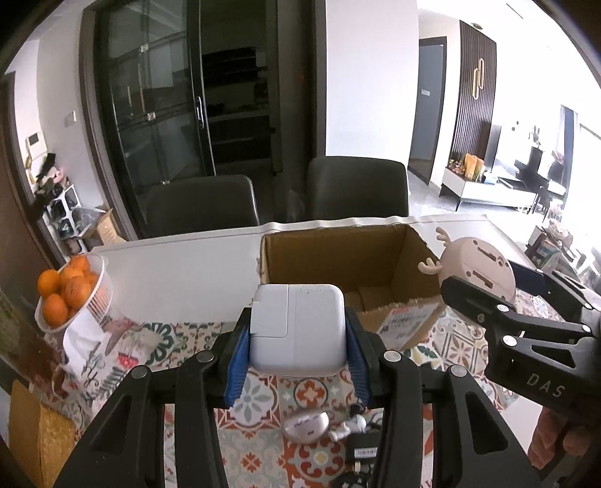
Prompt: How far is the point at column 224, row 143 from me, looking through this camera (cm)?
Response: 280.0 cm.

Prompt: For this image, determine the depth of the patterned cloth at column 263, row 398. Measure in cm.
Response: 28.5 cm.

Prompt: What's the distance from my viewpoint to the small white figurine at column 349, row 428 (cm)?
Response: 22.7 cm.

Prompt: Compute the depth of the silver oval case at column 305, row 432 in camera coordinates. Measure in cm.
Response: 22.5 cm.

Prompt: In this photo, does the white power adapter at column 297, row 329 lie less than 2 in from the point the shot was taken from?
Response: No.

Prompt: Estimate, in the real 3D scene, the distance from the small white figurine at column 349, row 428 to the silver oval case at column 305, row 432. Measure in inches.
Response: 2.2 in.

